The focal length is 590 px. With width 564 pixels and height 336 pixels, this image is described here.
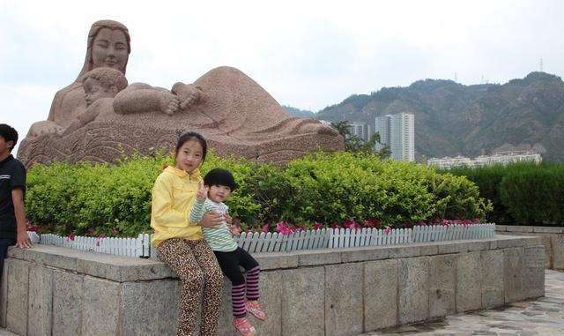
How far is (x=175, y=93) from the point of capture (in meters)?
7.34

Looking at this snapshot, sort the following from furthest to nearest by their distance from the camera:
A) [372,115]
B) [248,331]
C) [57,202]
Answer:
[372,115], [57,202], [248,331]

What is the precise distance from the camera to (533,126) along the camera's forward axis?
43625mm

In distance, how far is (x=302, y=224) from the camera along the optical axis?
4.64 meters

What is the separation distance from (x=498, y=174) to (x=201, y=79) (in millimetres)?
5553

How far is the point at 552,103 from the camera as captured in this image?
152 ft

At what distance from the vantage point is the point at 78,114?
344 inches

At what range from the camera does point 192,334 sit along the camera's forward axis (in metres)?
3.33

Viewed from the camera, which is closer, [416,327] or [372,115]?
[416,327]

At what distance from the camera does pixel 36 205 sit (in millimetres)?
5660

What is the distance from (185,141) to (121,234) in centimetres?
127

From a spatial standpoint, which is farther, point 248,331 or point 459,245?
point 459,245

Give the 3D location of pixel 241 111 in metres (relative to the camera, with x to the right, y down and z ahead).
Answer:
(-0.50, -0.71, 7.34)

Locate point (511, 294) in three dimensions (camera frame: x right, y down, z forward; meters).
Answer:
(2.34, 1.30, 5.98)

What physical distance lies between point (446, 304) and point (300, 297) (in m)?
1.74

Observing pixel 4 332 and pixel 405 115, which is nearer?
pixel 4 332

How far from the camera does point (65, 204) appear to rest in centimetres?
518

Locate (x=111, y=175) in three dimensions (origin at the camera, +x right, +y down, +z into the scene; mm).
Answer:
(-1482, 69, 5098)

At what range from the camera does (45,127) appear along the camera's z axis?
8.84 metres

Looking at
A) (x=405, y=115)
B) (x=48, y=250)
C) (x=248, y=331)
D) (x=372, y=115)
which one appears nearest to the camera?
(x=248, y=331)

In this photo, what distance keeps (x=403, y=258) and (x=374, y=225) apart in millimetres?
438

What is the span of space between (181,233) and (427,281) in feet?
8.40

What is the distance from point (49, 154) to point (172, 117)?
89.9 inches
